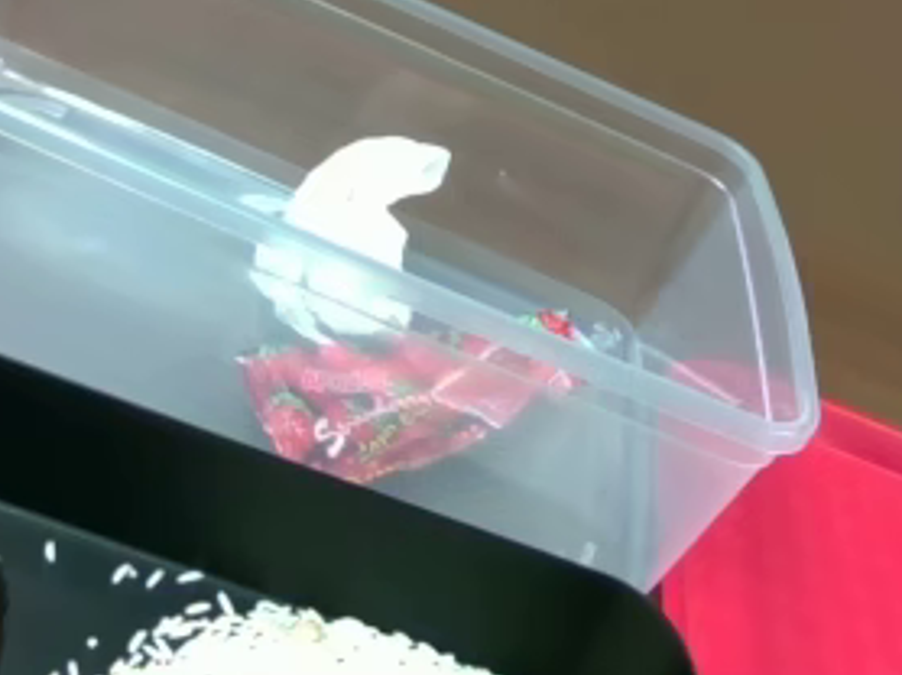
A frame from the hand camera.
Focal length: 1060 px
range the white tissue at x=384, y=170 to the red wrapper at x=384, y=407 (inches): 4.8
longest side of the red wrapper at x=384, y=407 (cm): 7.4
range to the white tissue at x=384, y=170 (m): 0.380
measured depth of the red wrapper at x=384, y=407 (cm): 27.6
